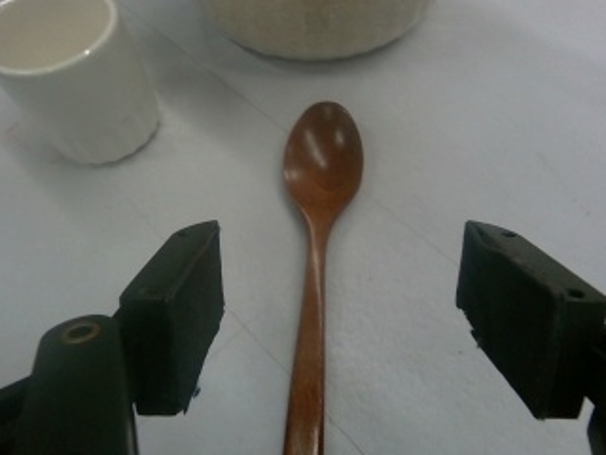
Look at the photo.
Point <391, 323> has a depth from the camera of 18.8 cm.
Depth-wise, of point <489, 395> and point <540, 91>, the nearer is point <489, 395>.
Relative to the camera, point <504, 397> sits at a depth of 17.3 cm.
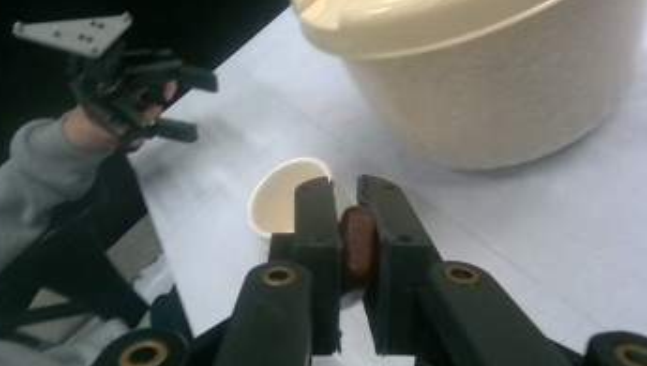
Point <629, 107> has a depth from the camera of 26.7 cm.
Depth-wise, of point <464, 188> and point <443, 286>, the nearer is point <443, 286>.
Relative to the camera, point <642, 17> sits at a depth of 21.5 cm.
